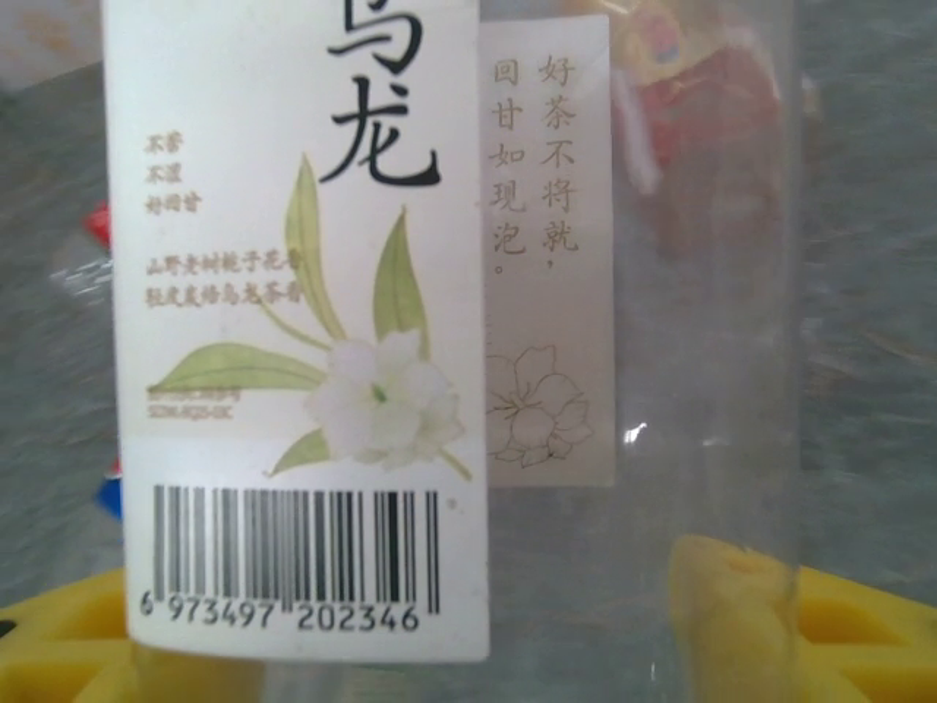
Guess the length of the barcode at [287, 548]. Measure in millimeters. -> 26 mm.
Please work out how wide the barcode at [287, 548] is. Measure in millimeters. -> 10 mm.
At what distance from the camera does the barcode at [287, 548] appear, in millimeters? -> 50 mm.
